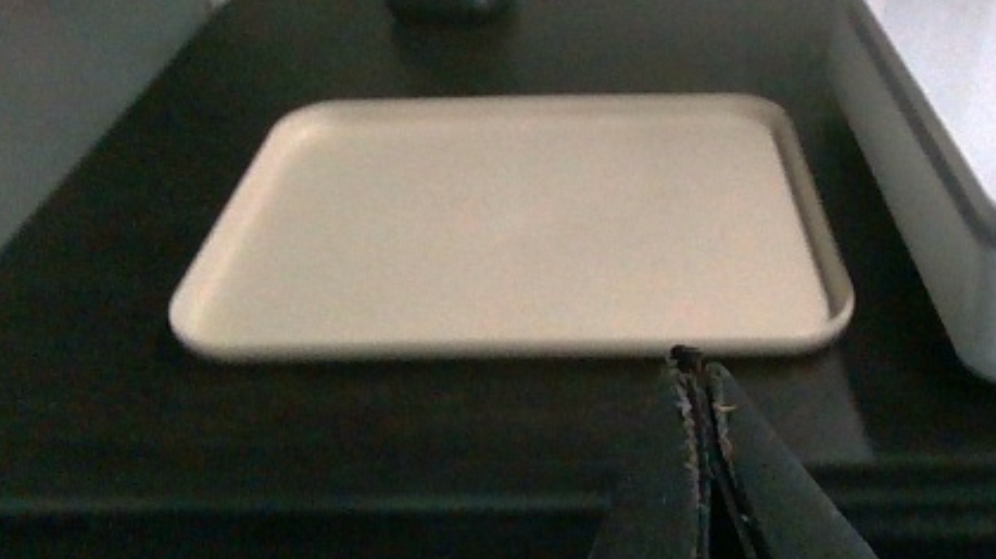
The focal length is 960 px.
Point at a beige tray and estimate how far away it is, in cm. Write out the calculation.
Position in the image: (474, 224)
Edges: (214, 229), (825, 224)
Apparent span = √((825 - 214)² + (229 - 224)²) = 611 px
True span ≈ 30.3 cm
Depth = focal length × true span / apparent span = 960 × 30.3 / 611 = 47.6 cm
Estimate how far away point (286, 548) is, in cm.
36.9
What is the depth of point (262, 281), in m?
0.455
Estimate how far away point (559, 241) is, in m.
0.477
